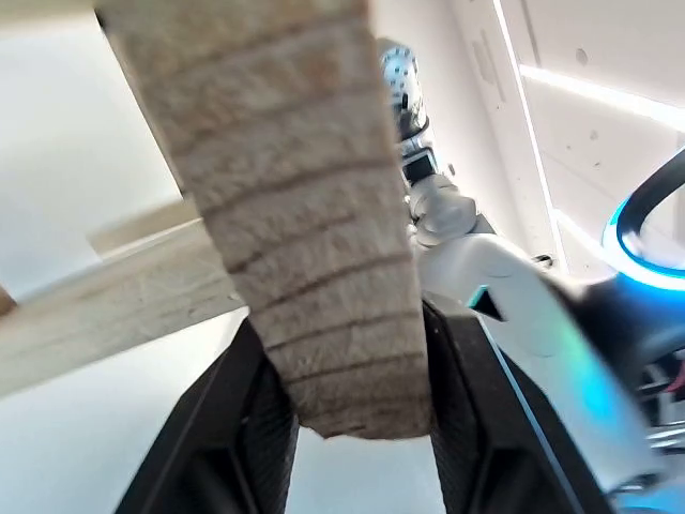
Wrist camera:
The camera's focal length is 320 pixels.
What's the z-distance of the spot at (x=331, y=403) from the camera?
Approximately 6.9 centimetres.
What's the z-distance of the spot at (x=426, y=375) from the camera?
Approximately 6.7 centimetres.
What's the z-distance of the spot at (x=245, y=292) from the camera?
Approximately 6.1 centimetres.
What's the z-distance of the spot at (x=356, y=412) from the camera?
Approximately 7.0 centimetres.
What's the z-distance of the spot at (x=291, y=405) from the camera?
Approximately 7.0 centimetres.
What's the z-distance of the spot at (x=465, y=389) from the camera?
Approximately 5.8 centimetres.
